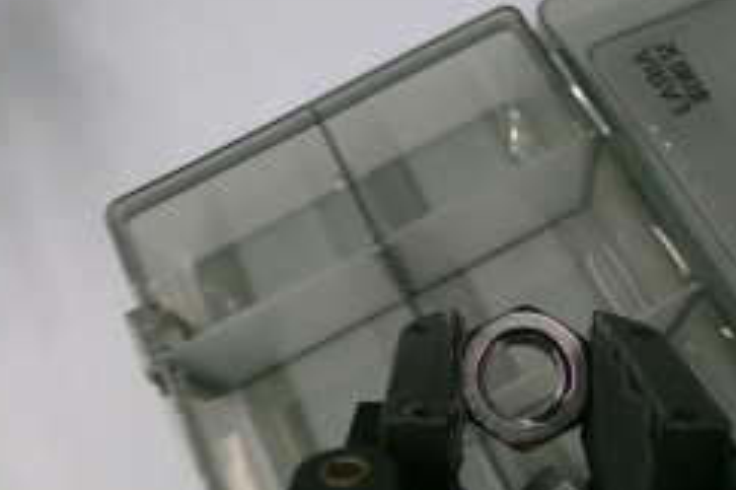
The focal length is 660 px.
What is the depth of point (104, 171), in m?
0.239
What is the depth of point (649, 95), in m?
0.213
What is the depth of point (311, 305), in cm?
18.0
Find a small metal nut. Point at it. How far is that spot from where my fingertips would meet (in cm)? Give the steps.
Where the fingertips would meet: at (510, 355), depth ≈ 11.2 cm
Small metal nut: at (524, 327), depth ≈ 9.9 cm
Ahead = object depth - fingertip depth = 9.9 - 11.2 = -1.3 cm
Right of the fingertips ≈ 0.1 cm
Down from the fingertips ≈ -0.5 cm
Distance = √(ahead² + right² + down²) = √((-1.3)² + 0.1² + (-0.5)²) = 1.4 cm
